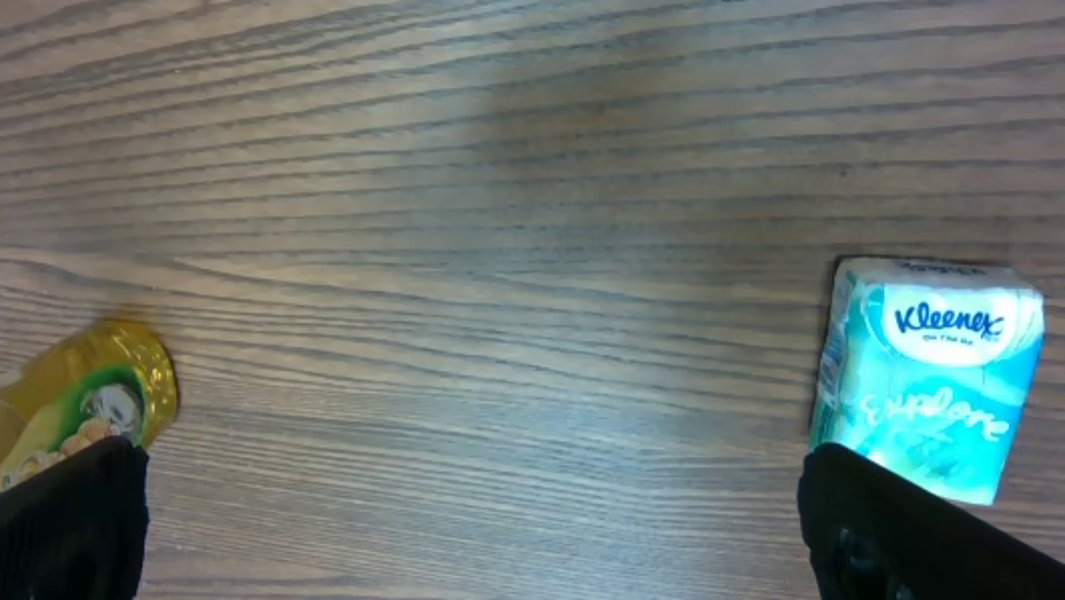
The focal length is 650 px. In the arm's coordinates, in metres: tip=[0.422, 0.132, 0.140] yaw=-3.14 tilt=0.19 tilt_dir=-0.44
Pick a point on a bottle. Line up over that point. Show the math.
Bottle: at (91, 392)
Where the gripper would land: (562, 196)
Gap right in the picture ≈ -0.176 m
Gap up in the picture ≈ -0.078 m
Picture right, in the arm's axes = (cos(yaw), sin(yaw)) = (cos(-3.14), sin(-3.14)) = (-1.000, -0.002)
Picture up, in the arm's axes = (-sin(yaw), cos(yaw)) = (0.002, -1.000)
Move = gap right × picture right + gap up × picture up = -0.176 × (-1.000, -0.002) + (-0.078) × (0.002, -1.000) = (0.176, 0.078) m
New position = tip + move = (0.422, 0.132) + (0.176, 0.078) = (0.598, 0.210) m
Length of the move = √(0.176² + 0.078²) = 0.193 m
Lined up before moving (within 0.02 m)? 0.193 ≥ 0.02, so no
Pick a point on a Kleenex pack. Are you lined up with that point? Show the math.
Kleenex pack: at (933, 340)
Where the gripper would land: (562, 196)
Gap right in the picture ≈ 0.111 m
Gap up in the picture ≈ -0.027 m
Picture right, in the arm's axes = (cos(yaw), sin(yaw)) = (cos(-3.14), sin(-3.14)) = (-1.000, -0.002)
Picture up, in the arm's axes = (-sin(yaw), cos(yaw)) = (0.002, -1.000)
Move = gap right × picture right + gap up × picture up = 0.111 × (-1.000, -0.002) + (-0.027) × (0.002, -1.000) = (-0.111, 0.027) m
New position = tip + move = (0.422, 0.132) + (-0.111, 0.027) = (0.311, 0.159) m
Length of the move = √((-0.111)² + 0.027²) = 0.114 m
Lined up (within 0.02 m)? 0.114 ≥ 0.02, so no
